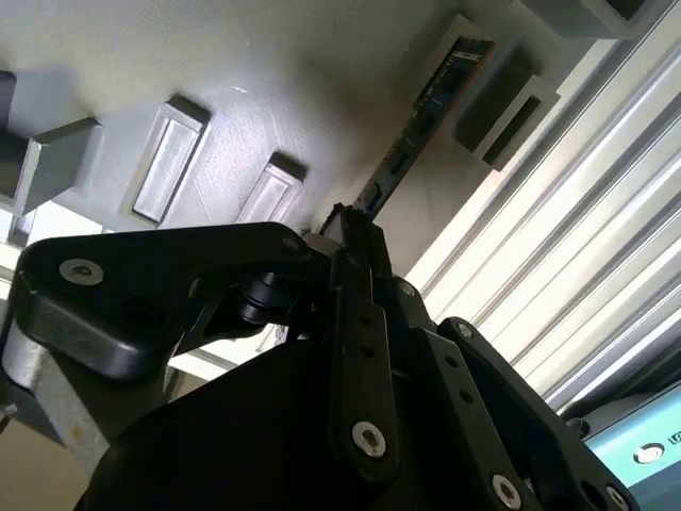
checking depth order, the spot at <410, 145> or the spot at <509, 490> nearer the camera? The spot at <509, 490>.
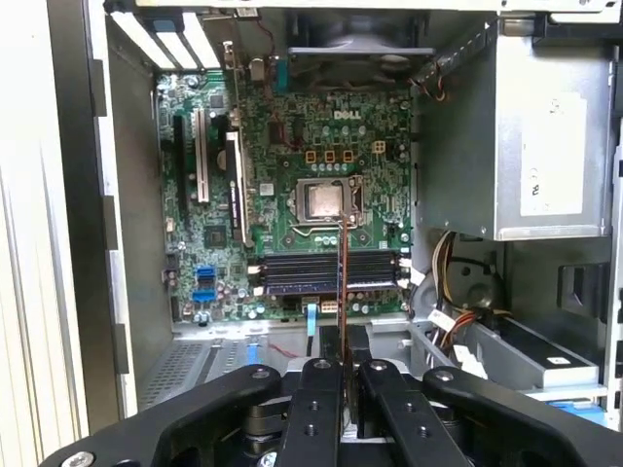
checking depth order, the spot at <24, 86> or the spot at <233, 405> nearer the camera? The spot at <233, 405>.
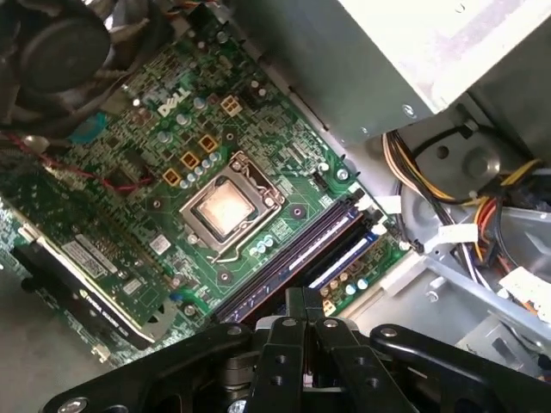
checking depth order, the spot at <362, 126> or the spot at <230, 314> nearer the camera? The spot at <362, 126>.
